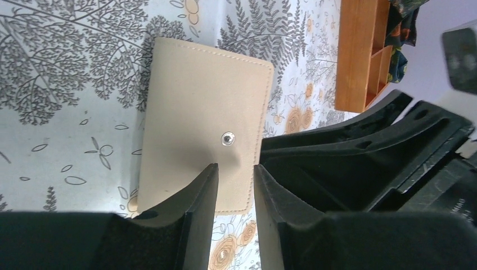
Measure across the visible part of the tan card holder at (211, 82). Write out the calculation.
Real span ~ 7.3 cm
Opposite edges: (145, 124), (261, 137)
Span in pixels = sqrt((261 - 145)**2 + (137 - 124)**2) = 117 px
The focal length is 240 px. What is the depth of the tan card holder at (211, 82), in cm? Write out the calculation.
Depth = focal length * real span / span in pixels = 240 * 7.3 / 117 = 15.0 cm
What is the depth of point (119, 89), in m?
0.13
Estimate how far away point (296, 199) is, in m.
0.09
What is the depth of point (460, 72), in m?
0.16
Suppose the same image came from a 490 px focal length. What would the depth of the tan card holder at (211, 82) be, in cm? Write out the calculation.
Depth = focal length * real span / span in pixels = 490 * 7.3 / 117 = 30.6 cm
